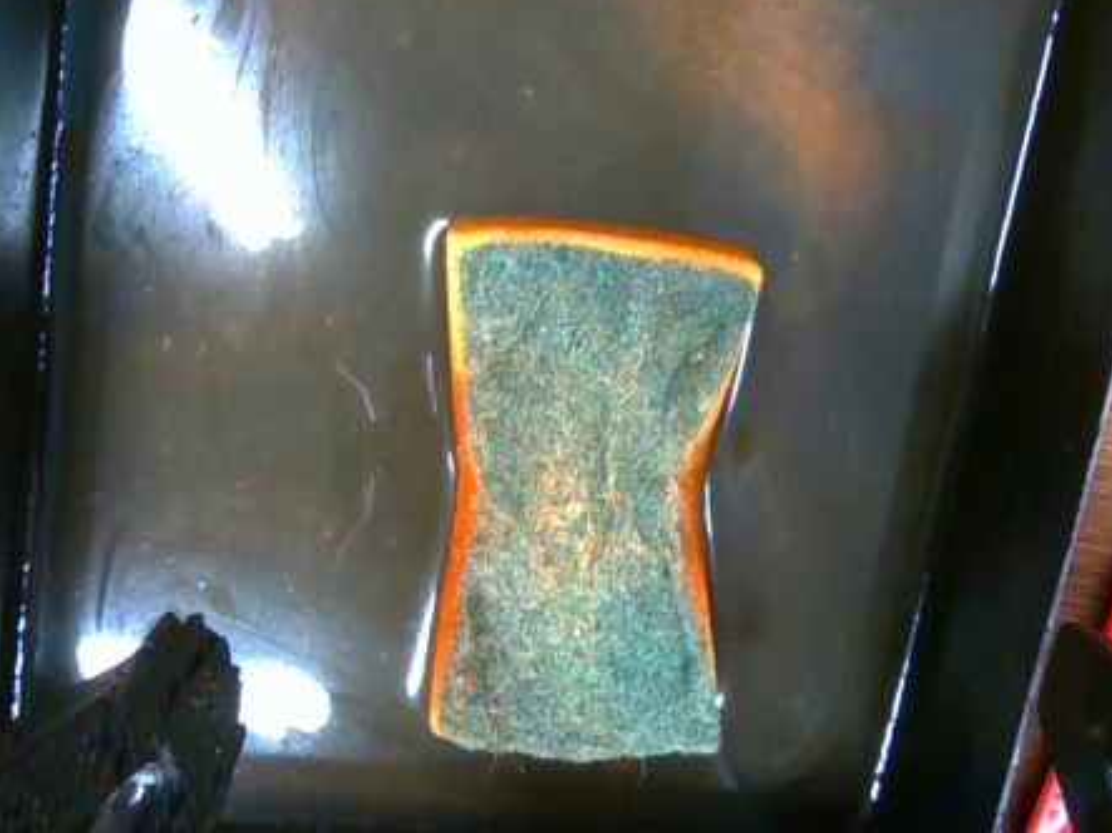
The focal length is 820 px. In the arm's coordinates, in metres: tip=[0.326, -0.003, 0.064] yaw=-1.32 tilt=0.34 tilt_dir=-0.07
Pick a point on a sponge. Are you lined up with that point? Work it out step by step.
Sponge: pixel (586, 488)
Going straight down, the gripper lands at: (608, 548)
Error right in the picture ≈ -0.004 m
Error up in the picture ≈ 0.011 m
Picture right, in the arm's axes = (cos(yaw), sin(yaw)) = (cos(-1.32), sin(-1.32)) = (0.248, -0.969)
Picture up, in the arm's axes = (-sin(yaw), cos(yaw)) = (0.969, 0.248)
Move = error right * picture right + error up * picture up = -0.004 * (0.248, -0.969) + 0.011 * (0.969, 0.248) = (0.010, 0.007) m
Target = tip + move = (0.326, -0.003) + (0.010, 0.007) = (0.336, 0.004) m
Distance to move = sqrt(0.010^2 + 0.007^2) = 0.012 m
Lined up (within 0.02 m)? 0.012 < 0.02, so yes
